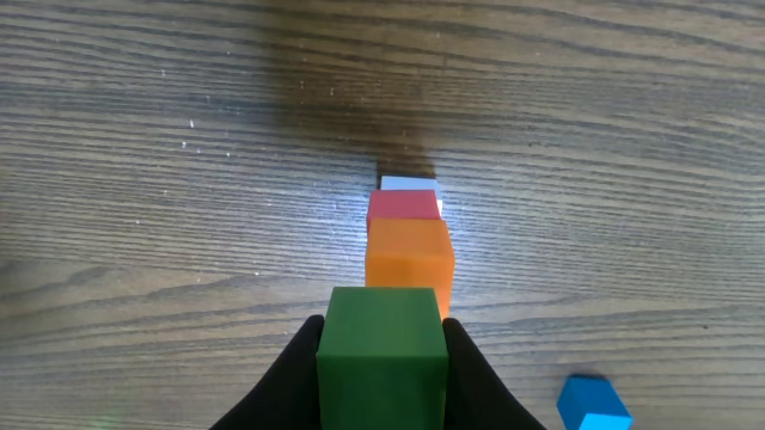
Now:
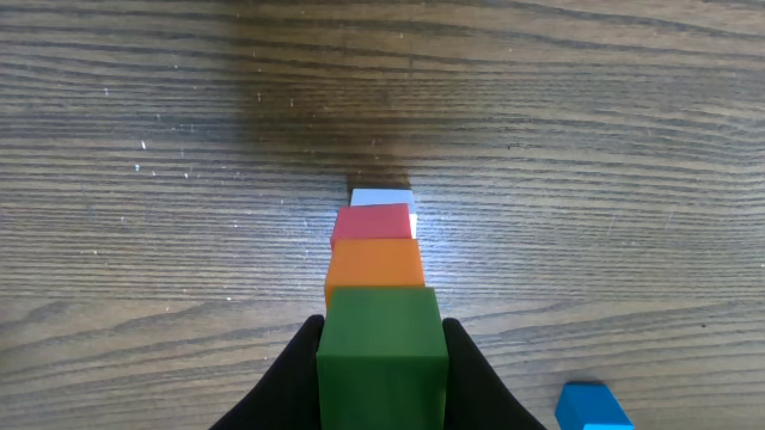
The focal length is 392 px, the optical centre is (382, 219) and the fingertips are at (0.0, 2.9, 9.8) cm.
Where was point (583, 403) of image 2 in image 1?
[585, 395]
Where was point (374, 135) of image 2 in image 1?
[406, 126]
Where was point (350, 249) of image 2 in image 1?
[383, 228]
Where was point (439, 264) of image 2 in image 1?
[457, 252]
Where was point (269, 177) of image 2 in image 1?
[304, 160]
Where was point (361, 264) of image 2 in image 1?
[393, 245]
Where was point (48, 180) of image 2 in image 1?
[102, 152]
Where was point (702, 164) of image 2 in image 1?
[712, 170]
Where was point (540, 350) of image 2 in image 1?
[547, 342]
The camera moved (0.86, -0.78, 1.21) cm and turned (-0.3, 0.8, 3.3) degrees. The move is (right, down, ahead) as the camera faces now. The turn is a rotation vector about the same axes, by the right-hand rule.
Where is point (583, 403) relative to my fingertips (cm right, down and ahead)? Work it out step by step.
Match in image 1: (585, 395)
Lens distortion: small
With the camera's turn undone = (585, 395) rotated by (0.3, -0.8, -3.3) degrees = (587, 380)
Shift in y = 380 - 403 = -23 px
Pixels from centre = 380 - 219 = 161 px
Depth = (focal length * move down - pixels from centre * move ahead) / shift = (392 * (-0.78) - 161 * 1.21) / (-23) = (-305.76 - 194.81) / (-23) = -500.57 / (-23) = 21.8 cm
Right of the camera: about 11.3 cm
Down from the camera: about 10.4 cm
From the fingertips = (right, down, depth) - fingertips = (11.3, 10.4, 21.8) - (0.0, 2.9, 9.8) = (11.3, 7.5, 12.0) cm
Would closing now pinch that exact spot? no
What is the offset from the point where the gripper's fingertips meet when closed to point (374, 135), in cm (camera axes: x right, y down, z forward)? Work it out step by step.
Match in image 1: (406, 126)
Lens distortion: small
With the camera's turn undone = (406, 126) rotated by (0.3, -0.8, -3.3) degrees = (395, 123)
Shift in x = 395 - 374 = 21 px
Pixels from centre = 395 - 382 = 13 px
Depth = (focal length * move right - pixels from centre * move ahead) / shift = (392 * 0.86 - 13 * 1.21) / 21 = (337.12 - 15.73) / 21 = 321.39 / 21 = 15.3 cm
Right of the camera = (x - centre x) * depth / focal length = (374 - 382) * 15.3 / 392 = -0.3 cm
Down from the camera = (y - centre y) * depth / focal length = (135 - 219) * 15.3 / 392 = -3.3 cm
From the fingertips = (right, down, depth) - fingertips = (-0.3, -3.3, 15.3) - (0.0, 2.9, 9.8) = (-0.3, -6.2, 5.5) cm
Would closing now pinch that exact spot? no
